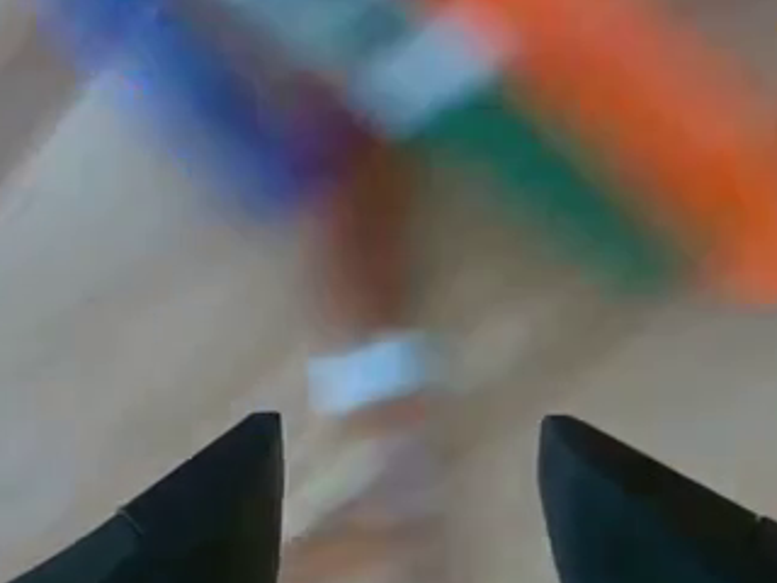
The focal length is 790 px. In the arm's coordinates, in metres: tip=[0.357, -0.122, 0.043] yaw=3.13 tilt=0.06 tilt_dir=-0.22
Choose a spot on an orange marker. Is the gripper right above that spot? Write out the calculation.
Orange marker: at (695, 142)
Spot straight below the gripper: (421, 356)
Error right in the image ≈ 0.043 m
Error up in the image ≈ 0.040 m
Image right, in the arm's axes = (cos(yaw), sin(yaw)) = (cos(3.13), sin(3.13)) = (-1.000, 0.012)
Image up, in the arm's axes = (-sin(yaw), cos(yaw)) = (-0.012, -1.000)
Move = error right × image right + error up × image up = 0.043 × (-1.000, 0.012) + 0.040 × (-0.012, -1.000) = (-0.043, -0.039) m
New position = tip + move = (0.357, -0.122) + (-0.043, -0.039) = (0.314, -0.161) m
Distance to move = √((-0.043)² + (-0.039)²) = 0.058 m
Lined up (within 0.02 m)? 0.058 ≥ 0.02, so no
